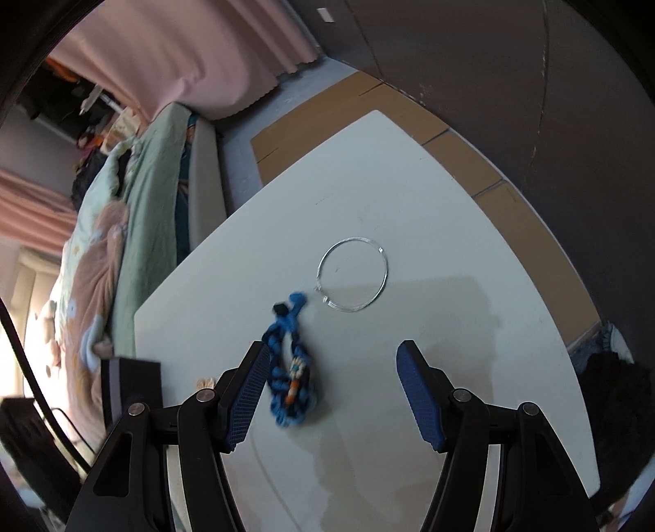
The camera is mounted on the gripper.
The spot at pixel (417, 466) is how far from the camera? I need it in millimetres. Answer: 116 mm
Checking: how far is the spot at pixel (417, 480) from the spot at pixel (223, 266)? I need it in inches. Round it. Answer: 10 in
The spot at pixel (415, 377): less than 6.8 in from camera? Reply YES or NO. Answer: YES
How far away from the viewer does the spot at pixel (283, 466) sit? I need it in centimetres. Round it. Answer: 15 cm
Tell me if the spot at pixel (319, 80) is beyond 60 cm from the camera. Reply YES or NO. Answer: YES
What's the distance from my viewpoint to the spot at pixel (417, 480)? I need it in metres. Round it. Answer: 0.11 m
